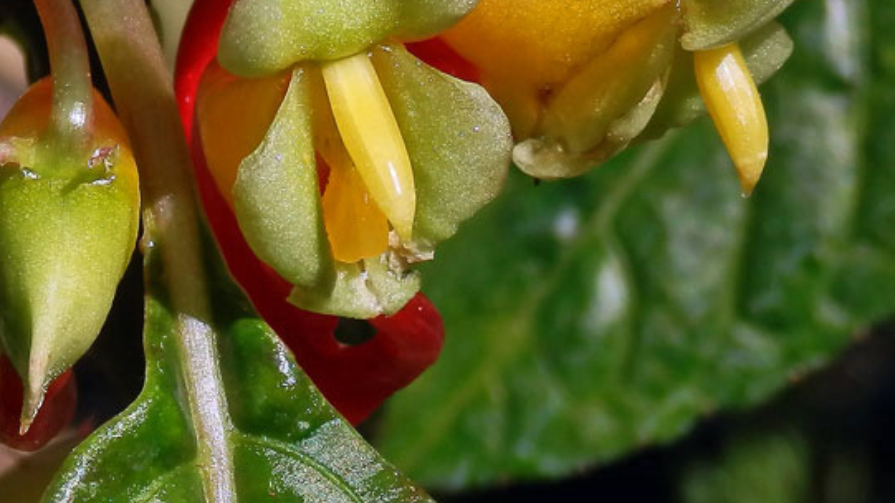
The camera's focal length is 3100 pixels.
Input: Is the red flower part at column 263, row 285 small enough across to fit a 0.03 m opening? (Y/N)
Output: Y
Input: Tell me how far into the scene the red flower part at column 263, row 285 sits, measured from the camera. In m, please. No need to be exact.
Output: 0.16
